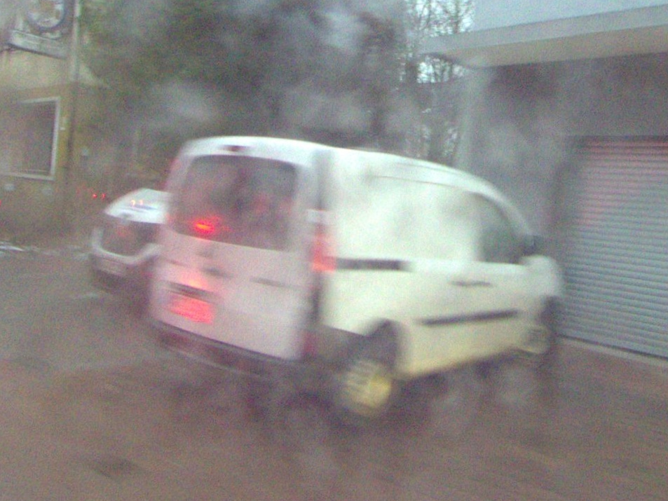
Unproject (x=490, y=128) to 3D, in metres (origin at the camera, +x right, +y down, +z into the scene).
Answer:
(1.97, -1.47, 8.52)

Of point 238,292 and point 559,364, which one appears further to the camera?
point 559,364

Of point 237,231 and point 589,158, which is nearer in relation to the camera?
point 237,231

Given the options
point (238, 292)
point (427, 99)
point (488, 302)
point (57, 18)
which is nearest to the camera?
point (238, 292)

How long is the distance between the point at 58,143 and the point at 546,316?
1083 cm

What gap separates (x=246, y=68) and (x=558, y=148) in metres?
9.46

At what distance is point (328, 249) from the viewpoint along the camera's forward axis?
13.5 ft

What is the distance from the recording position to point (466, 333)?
5.34 meters

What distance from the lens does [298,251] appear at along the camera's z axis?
164 inches

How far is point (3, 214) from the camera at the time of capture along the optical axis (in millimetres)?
15827

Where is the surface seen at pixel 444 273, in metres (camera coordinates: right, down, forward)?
(0.81, 0.16, 4.97)

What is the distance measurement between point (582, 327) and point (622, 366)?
994 millimetres

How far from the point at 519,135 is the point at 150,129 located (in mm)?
8367

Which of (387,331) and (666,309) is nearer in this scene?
(387,331)

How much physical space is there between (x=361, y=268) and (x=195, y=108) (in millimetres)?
10993

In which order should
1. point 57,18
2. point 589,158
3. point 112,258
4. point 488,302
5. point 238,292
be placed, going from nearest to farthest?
point 238,292, point 488,302, point 112,258, point 589,158, point 57,18

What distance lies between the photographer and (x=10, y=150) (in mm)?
16362

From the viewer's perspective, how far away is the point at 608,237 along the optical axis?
7705 mm

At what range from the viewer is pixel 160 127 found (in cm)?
1415

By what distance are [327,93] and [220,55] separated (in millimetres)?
3149

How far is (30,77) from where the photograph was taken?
15273mm

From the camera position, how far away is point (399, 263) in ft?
15.2

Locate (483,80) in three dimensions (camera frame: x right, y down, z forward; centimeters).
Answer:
(189, -206, 857)
